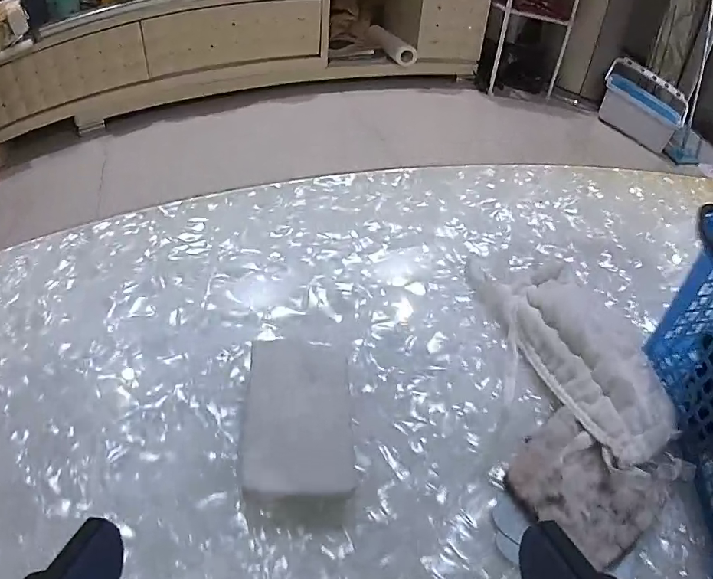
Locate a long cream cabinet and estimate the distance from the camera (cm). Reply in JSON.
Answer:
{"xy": [219, 47], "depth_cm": 129.0}

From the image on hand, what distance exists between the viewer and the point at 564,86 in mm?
1775

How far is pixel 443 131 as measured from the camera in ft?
4.635

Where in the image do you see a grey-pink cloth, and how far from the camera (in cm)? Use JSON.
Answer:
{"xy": [587, 491], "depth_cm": 23.4}

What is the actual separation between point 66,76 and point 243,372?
4.502 feet

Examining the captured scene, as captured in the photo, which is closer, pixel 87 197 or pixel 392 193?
pixel 392 193

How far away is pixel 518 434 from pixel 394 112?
4.475 feet

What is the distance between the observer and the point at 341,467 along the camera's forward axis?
0.752 ft

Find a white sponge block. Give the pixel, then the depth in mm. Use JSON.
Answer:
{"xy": [299, 426], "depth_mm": 242}

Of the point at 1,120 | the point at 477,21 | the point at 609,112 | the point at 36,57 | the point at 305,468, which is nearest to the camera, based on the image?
the point at 305,468

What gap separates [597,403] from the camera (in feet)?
0.887

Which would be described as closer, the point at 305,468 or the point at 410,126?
the point at 305,468

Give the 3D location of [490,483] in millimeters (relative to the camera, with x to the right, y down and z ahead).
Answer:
(81, 110, 250)

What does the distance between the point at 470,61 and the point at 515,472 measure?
1.743 m

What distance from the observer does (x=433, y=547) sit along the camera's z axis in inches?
8.74

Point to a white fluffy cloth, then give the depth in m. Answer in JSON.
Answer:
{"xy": [571, 345], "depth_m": 0.296}

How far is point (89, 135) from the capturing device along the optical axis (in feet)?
4.256

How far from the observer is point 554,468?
0.243m

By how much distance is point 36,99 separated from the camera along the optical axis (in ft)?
3.716

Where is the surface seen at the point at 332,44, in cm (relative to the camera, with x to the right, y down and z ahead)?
(-6.6, -89.7, 154.0)

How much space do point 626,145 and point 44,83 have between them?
2.056 metres
